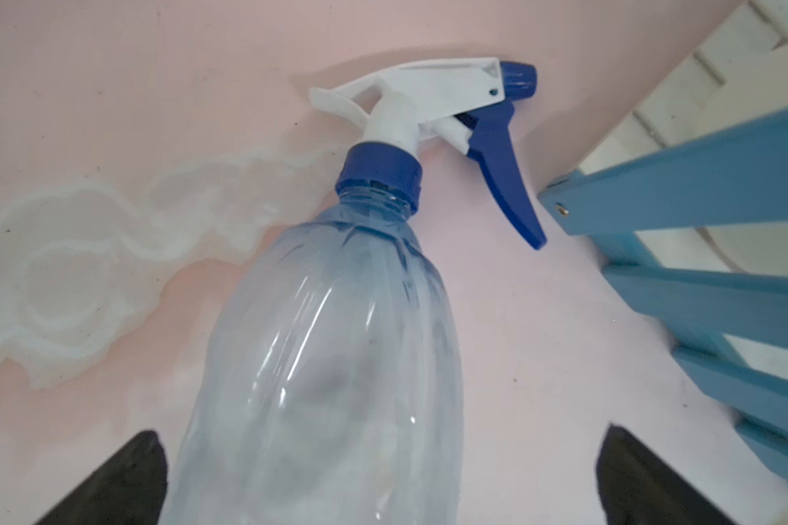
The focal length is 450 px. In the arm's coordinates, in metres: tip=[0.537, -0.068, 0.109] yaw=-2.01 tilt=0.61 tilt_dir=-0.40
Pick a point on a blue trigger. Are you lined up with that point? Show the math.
Blue trigger: pixel (489, 121)
Where the gripper would land if it went straight down: (388, 365)
Error right in the picture ≈ 0.041 m
Error up in the picture ≈ 0.090 m
Picture right, in the arm's axes = (cos(yaw), sin(yaw)) = (cos(-2.01), sin(-2.01)) = (-0.425, -0.905)
Picture up, in the arm's axes = (-sin(yaw), cos(yaw)) = (0.905, -0.425)
Move = error right × picture right + error up × picture up = 0.041 × (-0.425, -0.905) + 0.090 × (0.905, -0.425) = (0.064, -0.075) m
Target = tip + move = (0.537, -0.068) + (0.064, -0.075) = (0.601, -0.143) m
Distance to move = √(0.064² + (-0.075)²) = 0.099 m
Lined up (within 0.02 m)? 0.099 ≥ 0.02, so no
